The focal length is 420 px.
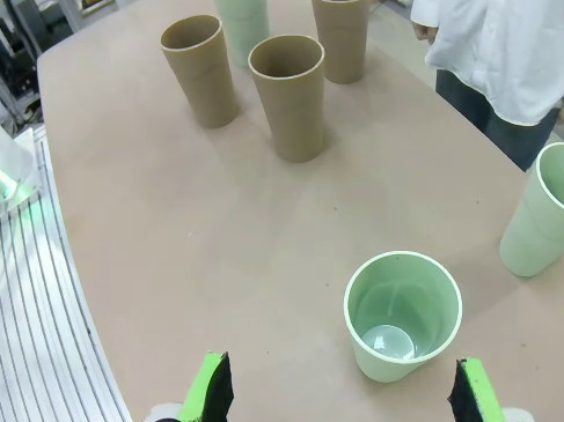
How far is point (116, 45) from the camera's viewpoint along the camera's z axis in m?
0.84

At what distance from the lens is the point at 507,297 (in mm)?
433

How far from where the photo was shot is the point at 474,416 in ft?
0.31

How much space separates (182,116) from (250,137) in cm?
13.5

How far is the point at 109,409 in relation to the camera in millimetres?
562

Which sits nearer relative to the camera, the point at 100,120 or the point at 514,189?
the point at 514,189

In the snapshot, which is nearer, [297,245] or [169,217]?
[297,245]

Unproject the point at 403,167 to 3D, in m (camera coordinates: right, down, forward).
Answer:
(0.164, -0.061, 0.551)

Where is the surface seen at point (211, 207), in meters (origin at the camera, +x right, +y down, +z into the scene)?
(-0.095, -0.005, 0.560)

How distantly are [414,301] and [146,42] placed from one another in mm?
755

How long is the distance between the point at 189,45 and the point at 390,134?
323 mm

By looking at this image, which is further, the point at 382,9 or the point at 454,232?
the point at 382,9

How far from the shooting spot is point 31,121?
220.2cm

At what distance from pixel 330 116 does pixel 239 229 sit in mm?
227

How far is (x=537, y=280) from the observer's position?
436 millimetres

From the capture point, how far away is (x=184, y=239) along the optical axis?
1.768 ft

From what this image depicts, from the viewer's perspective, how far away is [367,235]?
19.85 inches
